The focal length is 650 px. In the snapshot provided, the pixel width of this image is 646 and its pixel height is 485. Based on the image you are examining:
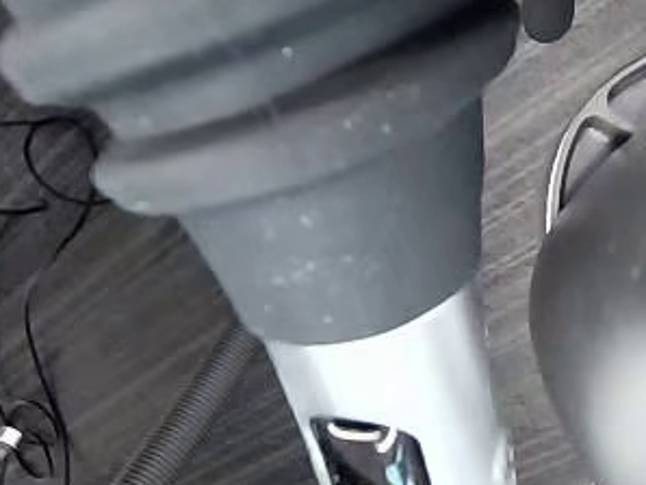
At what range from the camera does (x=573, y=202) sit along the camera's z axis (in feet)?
0.300

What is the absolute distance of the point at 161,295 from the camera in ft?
2.723

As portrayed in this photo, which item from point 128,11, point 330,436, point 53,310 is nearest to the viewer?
point 128,11

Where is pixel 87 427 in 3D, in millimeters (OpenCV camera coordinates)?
(-319, 253, 933)

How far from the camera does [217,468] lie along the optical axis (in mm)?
837

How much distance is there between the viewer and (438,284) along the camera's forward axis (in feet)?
0.177

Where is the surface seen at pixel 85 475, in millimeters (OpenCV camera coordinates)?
(-328, 324, 953)

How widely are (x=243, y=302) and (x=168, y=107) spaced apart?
0.69 inches

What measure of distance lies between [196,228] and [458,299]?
0.074 feet

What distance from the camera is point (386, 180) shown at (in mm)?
49

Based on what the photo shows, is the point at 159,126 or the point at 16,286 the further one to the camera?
the point at 16,286

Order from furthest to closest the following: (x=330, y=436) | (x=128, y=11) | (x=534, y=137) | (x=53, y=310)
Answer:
(x=53, y=310)
(x=534, y=137)
(x=330, y=436)
(x=128, y=11)

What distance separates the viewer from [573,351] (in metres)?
0.070

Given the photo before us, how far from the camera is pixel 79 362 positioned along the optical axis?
91.5 cm

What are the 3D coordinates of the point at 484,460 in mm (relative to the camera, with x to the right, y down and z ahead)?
(16, 21, 63)

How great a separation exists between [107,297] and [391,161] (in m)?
0.871

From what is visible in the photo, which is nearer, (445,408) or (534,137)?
(445,408)

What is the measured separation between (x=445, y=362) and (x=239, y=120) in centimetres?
2.8

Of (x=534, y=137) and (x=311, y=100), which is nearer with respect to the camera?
(x=311, y=100)

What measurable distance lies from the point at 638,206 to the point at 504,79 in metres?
0.561

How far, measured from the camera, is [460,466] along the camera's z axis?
61mm

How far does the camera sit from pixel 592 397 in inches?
2.55

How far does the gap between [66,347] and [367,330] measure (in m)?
0.943
